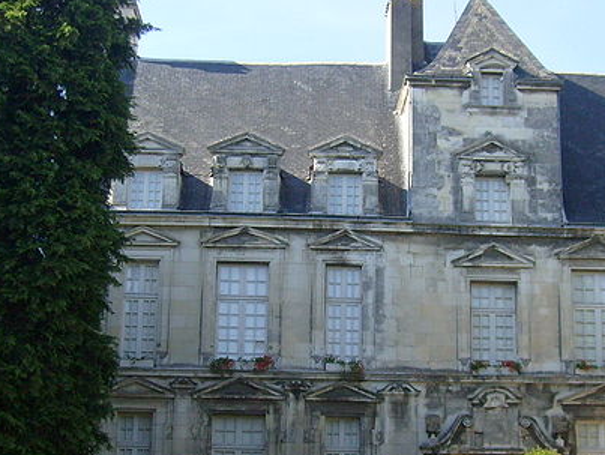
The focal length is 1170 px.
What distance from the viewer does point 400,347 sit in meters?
23.5

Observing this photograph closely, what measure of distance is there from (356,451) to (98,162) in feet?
29.5

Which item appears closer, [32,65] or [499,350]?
[32,65]

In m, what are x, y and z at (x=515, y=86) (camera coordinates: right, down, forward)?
(4.57, -3.02, 25.02)

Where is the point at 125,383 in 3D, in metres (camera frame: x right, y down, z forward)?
(-3.51, 3.10, 23.28)

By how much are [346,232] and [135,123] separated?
18.3 ft

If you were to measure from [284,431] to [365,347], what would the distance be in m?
2.33

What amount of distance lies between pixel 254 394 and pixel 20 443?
26.8ft

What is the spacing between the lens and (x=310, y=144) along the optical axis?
25.8m

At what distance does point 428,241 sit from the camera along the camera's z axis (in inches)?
946

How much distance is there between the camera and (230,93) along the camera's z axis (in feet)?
89.4

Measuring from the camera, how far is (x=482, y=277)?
2387 cm

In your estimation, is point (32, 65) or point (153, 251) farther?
point (153, 251)

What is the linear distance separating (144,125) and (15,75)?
30.0ft

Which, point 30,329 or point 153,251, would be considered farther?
point 153,251

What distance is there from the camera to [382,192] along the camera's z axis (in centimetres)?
2473

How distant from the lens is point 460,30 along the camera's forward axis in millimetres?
26010

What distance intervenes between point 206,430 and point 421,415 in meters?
4.27

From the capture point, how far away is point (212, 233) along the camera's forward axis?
2401 cm

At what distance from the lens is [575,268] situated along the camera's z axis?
24018mm

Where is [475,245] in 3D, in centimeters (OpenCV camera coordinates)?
(356, 37, 2400)
